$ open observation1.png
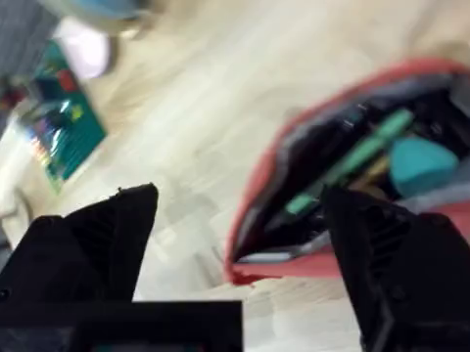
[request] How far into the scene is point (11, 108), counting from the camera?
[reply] The camera's distance to point (11, 108) comes out to 48.2 centimeters.
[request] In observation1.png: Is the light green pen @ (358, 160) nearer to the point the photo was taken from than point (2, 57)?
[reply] Yep.
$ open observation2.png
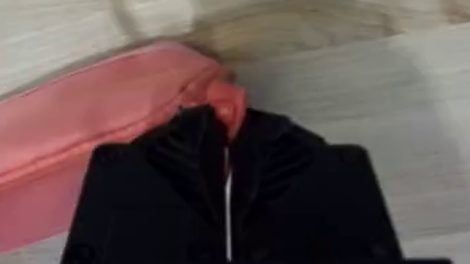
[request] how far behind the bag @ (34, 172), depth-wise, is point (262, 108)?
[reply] The depth of point (262, 108) exceeds that of the bag @ (34, 172) by 6.7 centimeters.
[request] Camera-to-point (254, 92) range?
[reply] From the viewpoint of this photo, point (254, 92) is 28.9 centimeters away.
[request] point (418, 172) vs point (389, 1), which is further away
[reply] Comparing how far point (418, 172) and point (389, 1) are from the camera, the farther is point (418, 172).
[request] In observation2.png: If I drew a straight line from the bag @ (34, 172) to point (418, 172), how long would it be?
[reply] Straight-line distance, the bag @ (34, 172) to point (418, 172): 22.1 centimeters.
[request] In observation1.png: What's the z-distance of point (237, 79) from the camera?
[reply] The camera's distance to point (237, 79) comes out to 34.0 centimeters.
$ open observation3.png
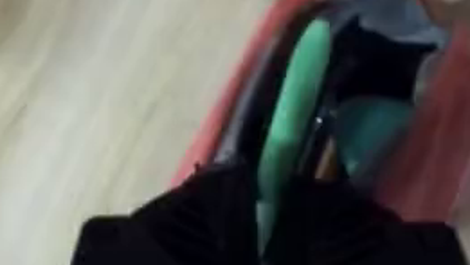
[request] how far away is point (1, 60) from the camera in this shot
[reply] From the lens, point (1, 60) is about 42.2 centimeters away.
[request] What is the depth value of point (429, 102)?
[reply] In this image, the depth of point (429, 102) is roughly 20.8 centimeters.
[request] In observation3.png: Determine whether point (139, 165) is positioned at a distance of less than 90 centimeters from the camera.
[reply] Yep.
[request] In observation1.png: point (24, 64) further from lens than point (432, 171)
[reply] Yep.
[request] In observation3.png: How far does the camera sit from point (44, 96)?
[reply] From the look of it, point (44, 96) is 40.9 centimeters from the camera.
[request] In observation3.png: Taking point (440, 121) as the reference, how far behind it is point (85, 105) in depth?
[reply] Depth-wise, point (85, 105) exceeds point (440, 121) by 18.3 centimeters.
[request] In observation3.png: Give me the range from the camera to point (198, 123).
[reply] The z-distance from the camera to point (198, 123) is 34.6 centimeters.
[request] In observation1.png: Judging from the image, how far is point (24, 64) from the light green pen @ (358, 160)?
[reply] The distance from point (24, 64) to the light green pen @ (358, 160) is 306.5 centimeters.
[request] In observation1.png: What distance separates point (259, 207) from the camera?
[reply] The camera is separated from point (259, 207) by 25.1 centimeters.
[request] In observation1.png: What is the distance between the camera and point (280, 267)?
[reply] The range from the camera to point (280, 267) is 25.1 centimeters.
